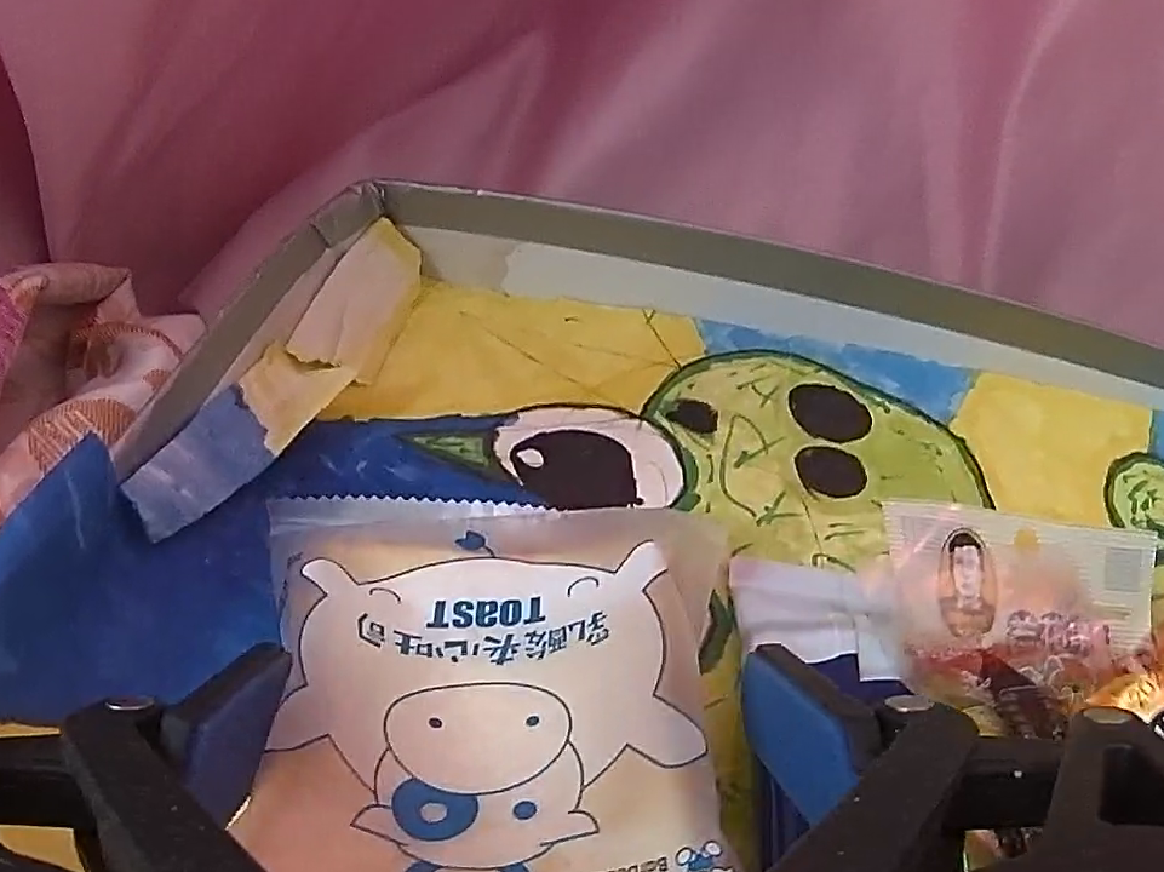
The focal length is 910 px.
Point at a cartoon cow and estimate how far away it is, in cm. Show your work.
Location: (480, 774)
Edges: (374, 789), (583, 789)
Apparent span = 583 - 374 = 209 px
True span ≈ 2.9 cm
Depth = focal length × true span / apparent span = 910 × 2.9 / 209 = 12.6 cm
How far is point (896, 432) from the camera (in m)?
0.24
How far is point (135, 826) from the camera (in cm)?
7.0
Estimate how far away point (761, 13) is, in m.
0.28
